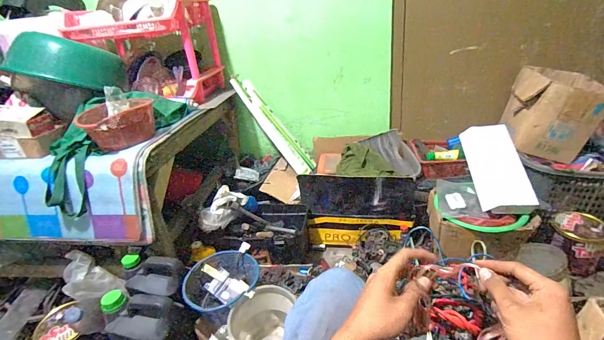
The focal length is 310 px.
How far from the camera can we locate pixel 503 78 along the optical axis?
1.225m

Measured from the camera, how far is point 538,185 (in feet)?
3.335

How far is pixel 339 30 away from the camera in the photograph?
1273 millimetres

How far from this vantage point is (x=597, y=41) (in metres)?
1.107

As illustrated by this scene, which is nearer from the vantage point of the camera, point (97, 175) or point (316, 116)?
point (97, 175)

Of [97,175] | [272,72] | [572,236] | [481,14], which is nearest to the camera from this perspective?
[97,175]

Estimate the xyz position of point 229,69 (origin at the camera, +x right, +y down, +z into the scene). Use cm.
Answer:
(-31.9, -44.0, 137.7)

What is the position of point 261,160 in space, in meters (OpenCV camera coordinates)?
(-0.190, -0.043, 1.492)

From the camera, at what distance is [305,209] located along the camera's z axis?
4.098 ft

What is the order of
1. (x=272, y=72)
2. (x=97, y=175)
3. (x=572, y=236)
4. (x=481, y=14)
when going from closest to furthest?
(x=97, y=175) → (x=572, y=236) → (x=481, y=14) → (x=272, y=72)

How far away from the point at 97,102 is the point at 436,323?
110.7cm

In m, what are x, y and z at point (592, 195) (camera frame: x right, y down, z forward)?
(0.925, 0.082, 1.000)

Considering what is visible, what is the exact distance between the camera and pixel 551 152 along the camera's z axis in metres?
1.064

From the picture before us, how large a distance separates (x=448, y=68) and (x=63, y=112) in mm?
1373

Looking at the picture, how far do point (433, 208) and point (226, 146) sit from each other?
0.897 metres

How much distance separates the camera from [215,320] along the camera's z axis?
2.828 ft

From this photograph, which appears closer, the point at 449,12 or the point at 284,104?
the point at 449,12

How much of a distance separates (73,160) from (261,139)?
0.775 meters

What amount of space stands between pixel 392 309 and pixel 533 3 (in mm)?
1257

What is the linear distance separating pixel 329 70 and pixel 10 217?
1.227 m

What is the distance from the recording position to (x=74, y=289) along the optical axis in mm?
895

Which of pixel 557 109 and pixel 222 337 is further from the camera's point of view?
pixel 557 109

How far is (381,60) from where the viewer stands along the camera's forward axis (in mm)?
1270
